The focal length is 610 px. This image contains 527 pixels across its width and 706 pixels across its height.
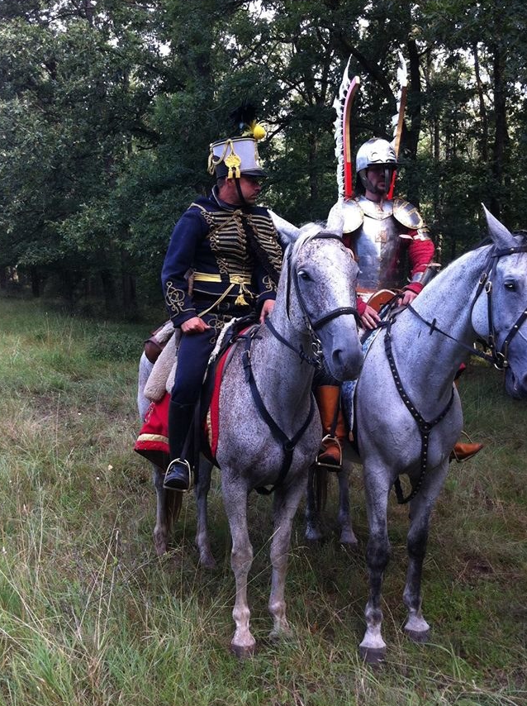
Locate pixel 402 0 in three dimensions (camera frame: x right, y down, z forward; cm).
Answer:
(194, -490, 835)

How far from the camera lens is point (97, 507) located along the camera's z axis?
16.6ft

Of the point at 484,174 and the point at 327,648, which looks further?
the point at 484,174

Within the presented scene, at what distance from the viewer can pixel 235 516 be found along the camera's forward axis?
3.40 metres

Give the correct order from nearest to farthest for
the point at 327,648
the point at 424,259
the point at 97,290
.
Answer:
the point at 327,648 → the point at 424,259 → the point at 97,290

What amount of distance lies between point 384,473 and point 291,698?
49.3 inches

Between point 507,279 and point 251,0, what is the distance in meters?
10.9

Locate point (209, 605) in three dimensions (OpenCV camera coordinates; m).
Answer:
(-0.33, 1.55, 3.77)

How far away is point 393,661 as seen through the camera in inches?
133

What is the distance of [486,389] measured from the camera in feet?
30.5

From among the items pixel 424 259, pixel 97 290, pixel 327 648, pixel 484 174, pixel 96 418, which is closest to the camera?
pixel 327 648

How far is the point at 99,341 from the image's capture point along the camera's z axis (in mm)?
11768

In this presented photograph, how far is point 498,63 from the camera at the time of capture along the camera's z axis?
1008cm

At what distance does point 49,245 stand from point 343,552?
42.1 ft

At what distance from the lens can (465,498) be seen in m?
5.51

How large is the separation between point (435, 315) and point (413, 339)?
20cm

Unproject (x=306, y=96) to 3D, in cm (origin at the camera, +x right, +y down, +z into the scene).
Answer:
(82, -494, 1162)

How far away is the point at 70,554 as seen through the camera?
13.3ft

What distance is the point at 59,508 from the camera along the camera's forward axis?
4824 mm

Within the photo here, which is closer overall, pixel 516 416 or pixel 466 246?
pixel 516 416

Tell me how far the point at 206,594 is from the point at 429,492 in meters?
1.53

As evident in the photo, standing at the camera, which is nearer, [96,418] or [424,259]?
[424,259]

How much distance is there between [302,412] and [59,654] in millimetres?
1691
